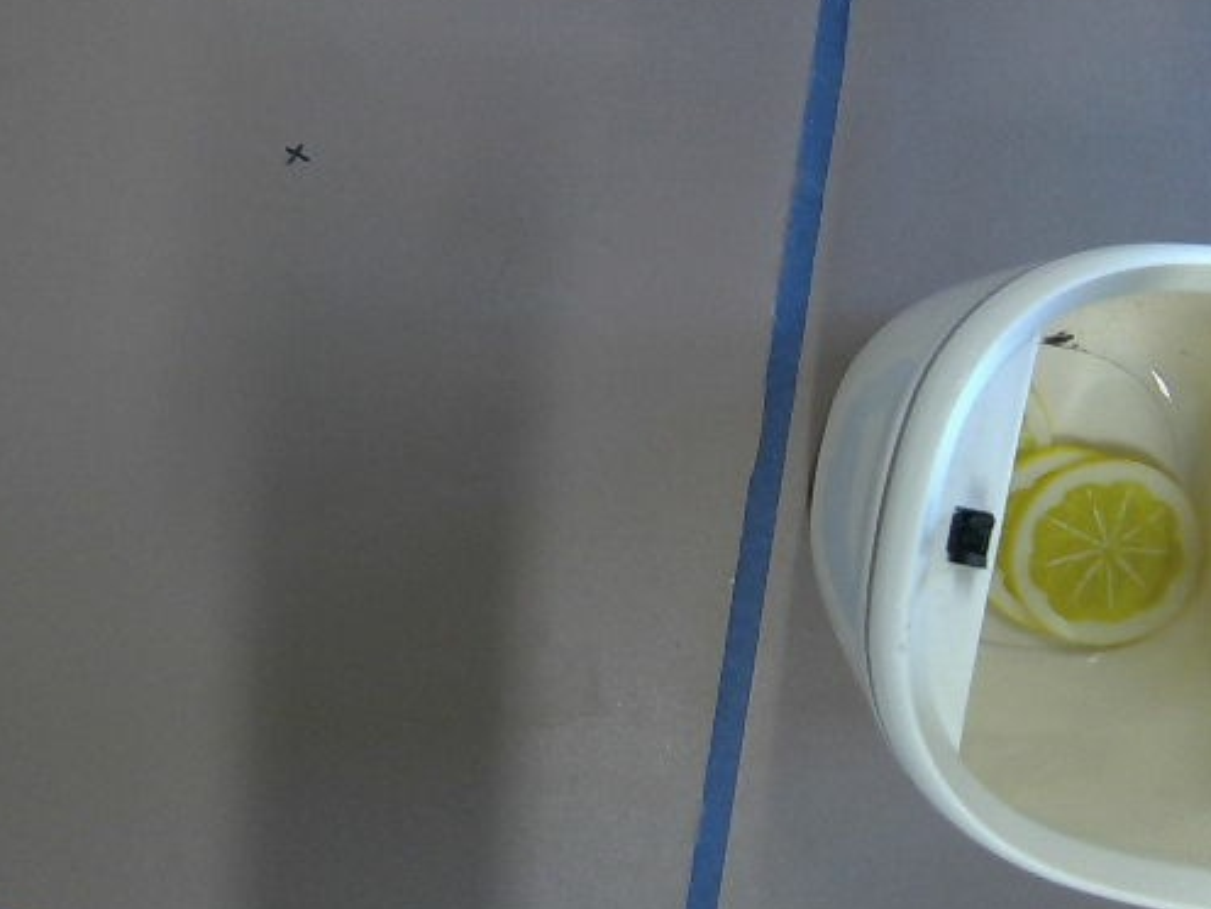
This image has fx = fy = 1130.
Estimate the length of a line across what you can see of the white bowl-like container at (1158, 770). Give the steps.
True size ≈ 12.6 cm
Edge pixels: (1075, 255), (1075, 885)
Apparent size = 885 - 255 = 630 px
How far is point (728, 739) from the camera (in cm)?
36.6
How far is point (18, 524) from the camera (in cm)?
38.1
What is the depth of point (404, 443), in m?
0.37
